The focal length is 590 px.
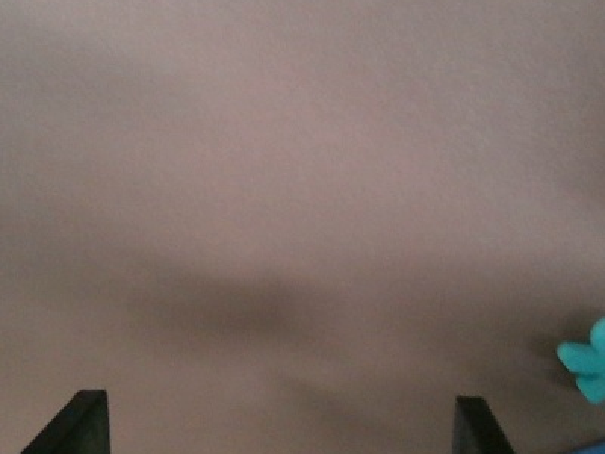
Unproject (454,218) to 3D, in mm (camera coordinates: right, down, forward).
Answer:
(58, -3, 224)

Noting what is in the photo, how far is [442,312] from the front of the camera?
23.3 centimetres

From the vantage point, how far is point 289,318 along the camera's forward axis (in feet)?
0.768

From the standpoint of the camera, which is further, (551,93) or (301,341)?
(301,341)

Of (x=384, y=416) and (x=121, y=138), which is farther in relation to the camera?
(x=384, y=416)

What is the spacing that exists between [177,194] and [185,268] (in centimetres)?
2.9

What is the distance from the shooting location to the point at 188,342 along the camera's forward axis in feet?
0.776

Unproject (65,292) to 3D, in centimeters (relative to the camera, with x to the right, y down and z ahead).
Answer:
(-9.2, 2.6, 23.2)

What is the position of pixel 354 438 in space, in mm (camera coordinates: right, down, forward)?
(22, 87, 246)

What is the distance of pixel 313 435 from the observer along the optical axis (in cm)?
24.6

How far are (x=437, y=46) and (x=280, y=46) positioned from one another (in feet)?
0.187

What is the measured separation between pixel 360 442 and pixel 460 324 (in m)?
0.065

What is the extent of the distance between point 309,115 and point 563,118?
0.095 m

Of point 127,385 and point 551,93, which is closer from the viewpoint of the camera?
point 551,93

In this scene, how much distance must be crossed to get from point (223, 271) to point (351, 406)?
0.253ft

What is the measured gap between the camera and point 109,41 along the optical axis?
210 mm

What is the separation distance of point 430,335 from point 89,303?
13.5cm

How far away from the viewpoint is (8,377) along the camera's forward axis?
0.240 metres

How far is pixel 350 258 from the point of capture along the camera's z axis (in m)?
0.228

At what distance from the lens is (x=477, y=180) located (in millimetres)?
221

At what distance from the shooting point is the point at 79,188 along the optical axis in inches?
8.76
